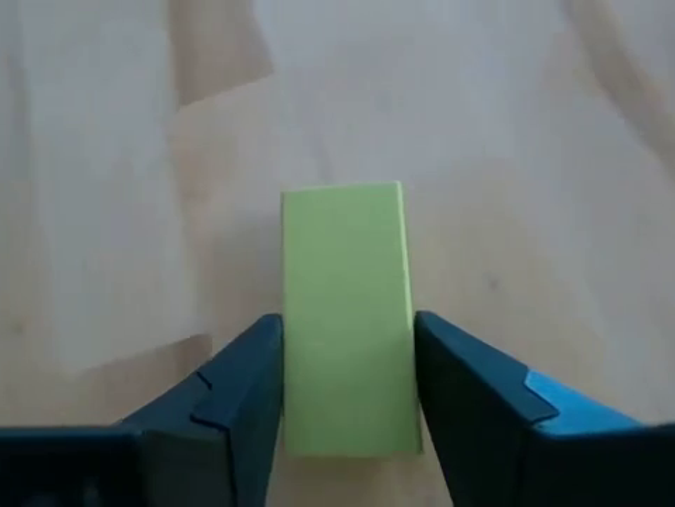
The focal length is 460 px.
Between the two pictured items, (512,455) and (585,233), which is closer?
(512,455)

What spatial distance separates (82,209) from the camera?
0.379 ft

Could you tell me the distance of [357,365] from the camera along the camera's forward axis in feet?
0.302

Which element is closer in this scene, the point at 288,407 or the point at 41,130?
the point at 288,407

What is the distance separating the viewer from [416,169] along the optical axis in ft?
0.365

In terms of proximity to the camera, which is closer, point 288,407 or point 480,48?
point 288,407

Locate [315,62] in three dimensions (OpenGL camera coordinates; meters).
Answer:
(-0.006, 0.051, -0.121)

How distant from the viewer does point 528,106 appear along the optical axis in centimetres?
11.3

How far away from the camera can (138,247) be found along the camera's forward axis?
11.2cm

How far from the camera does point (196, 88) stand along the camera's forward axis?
12.2 cm

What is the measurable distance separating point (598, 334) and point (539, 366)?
0.014 metres

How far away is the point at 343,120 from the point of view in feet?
0.380

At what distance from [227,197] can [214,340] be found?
0.116ft

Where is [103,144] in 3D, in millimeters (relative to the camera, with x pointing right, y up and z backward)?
(-64, 30, -120)

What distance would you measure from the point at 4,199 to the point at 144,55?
0.181 feet

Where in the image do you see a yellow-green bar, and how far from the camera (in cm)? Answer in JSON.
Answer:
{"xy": [345, 283], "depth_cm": 9.6}

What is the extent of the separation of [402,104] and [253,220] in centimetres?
4.7

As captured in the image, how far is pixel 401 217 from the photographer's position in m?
0.099
